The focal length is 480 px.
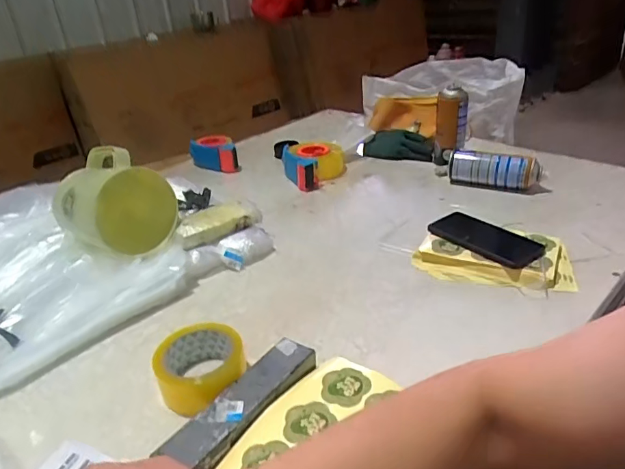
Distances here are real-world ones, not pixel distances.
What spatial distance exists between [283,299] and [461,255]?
27.9 cm

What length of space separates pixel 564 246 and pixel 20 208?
996 mm

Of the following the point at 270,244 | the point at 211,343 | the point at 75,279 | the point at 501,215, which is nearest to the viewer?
the point at 211,343

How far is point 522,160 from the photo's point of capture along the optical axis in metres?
0.914

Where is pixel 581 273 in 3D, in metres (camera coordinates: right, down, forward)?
(0.387, 0.056, 0.695)

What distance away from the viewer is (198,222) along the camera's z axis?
0.824m

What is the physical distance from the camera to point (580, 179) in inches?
36.24

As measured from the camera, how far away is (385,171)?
3.693 feet

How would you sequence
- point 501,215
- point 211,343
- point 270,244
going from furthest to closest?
point 501,215 → point 270,244 → point 211,343

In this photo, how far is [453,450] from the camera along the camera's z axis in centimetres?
34.5

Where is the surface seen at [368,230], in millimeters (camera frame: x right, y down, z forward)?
(105, -7, 910)

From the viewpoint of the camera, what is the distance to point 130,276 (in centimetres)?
71.7

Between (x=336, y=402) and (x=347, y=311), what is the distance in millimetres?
178

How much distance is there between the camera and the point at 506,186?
37.78 inches

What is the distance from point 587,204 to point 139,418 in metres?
0.838

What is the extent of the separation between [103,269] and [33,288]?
0.300 ft

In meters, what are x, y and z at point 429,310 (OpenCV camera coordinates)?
(0.169, 0.110, 0.699)

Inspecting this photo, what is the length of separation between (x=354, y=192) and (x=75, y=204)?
549 mm

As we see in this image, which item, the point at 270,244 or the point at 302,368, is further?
the point at 270,244

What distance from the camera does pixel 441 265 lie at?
74.3 centimetres

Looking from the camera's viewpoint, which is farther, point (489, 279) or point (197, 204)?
point (197, 204)

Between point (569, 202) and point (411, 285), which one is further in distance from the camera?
point (569, 202)

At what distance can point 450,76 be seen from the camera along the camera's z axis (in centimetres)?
146.7
